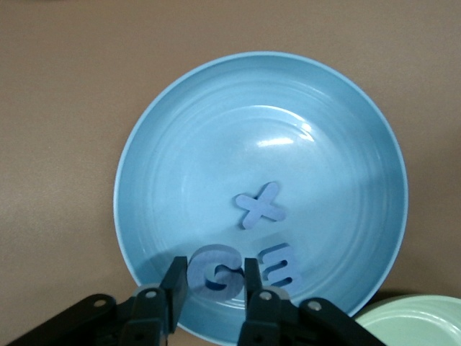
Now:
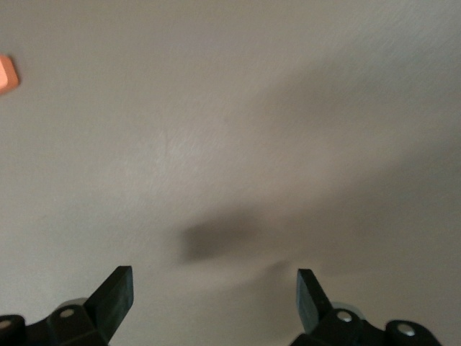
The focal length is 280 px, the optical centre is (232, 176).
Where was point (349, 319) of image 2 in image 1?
on the gripper
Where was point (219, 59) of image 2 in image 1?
out of view
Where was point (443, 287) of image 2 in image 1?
out of view
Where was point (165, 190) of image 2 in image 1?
out of view
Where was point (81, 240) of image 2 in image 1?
out of view
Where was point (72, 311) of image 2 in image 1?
on the gripper
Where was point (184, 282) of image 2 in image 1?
out of view
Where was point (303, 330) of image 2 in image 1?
on the gripper
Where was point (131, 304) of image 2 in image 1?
on the gripper
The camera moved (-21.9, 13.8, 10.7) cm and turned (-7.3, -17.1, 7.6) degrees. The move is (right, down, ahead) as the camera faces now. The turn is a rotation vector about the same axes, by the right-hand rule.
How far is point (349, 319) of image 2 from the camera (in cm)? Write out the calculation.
Same point in image 1: it moves with the camera, so can't triangulate
Depth by eye ≈ 10.1 cm
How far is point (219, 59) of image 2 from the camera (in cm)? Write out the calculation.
Same point in image 1: out of view, so can't triangulate
Depth by eye ≈ 15.8 cm
